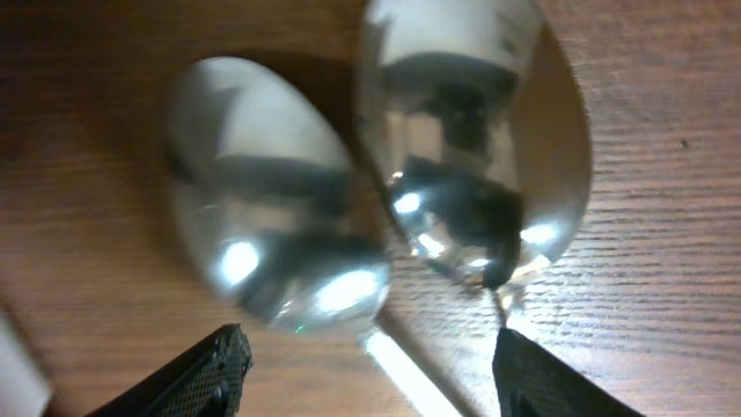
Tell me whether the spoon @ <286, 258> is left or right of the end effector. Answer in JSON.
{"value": "left"}
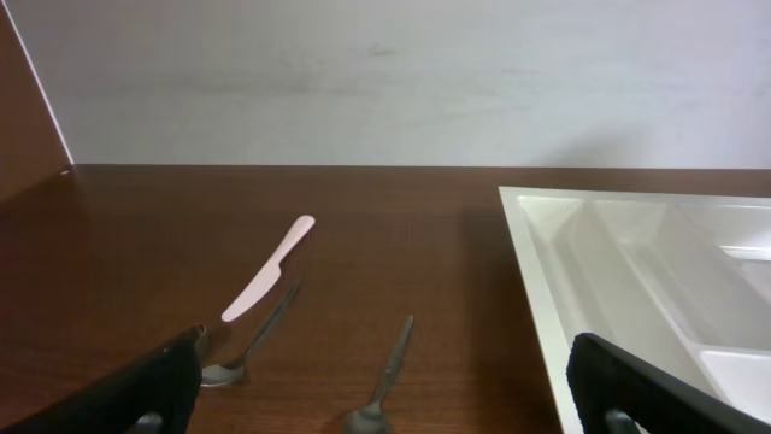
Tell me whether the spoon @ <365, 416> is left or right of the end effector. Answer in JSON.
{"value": "left"}
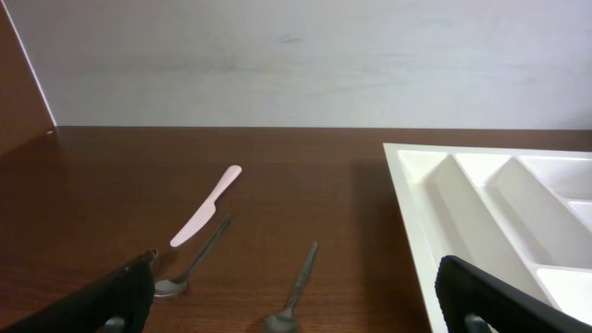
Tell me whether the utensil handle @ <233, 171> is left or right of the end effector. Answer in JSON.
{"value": "left"}
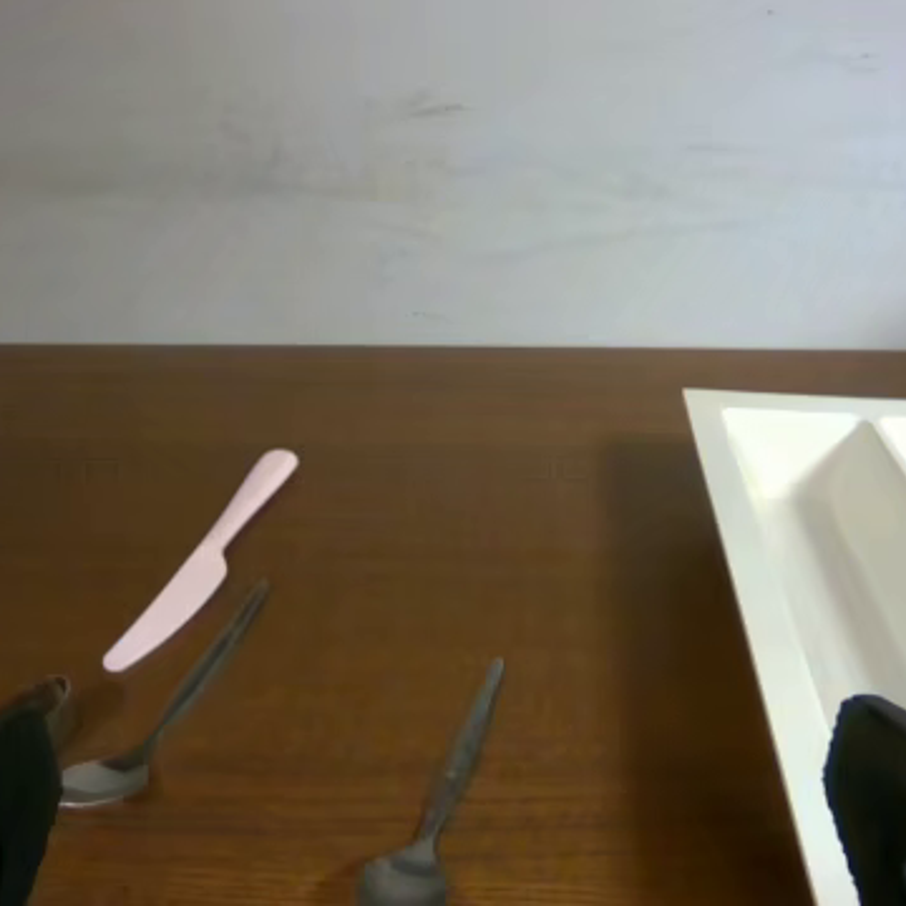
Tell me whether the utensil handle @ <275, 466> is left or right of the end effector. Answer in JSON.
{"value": "left"}
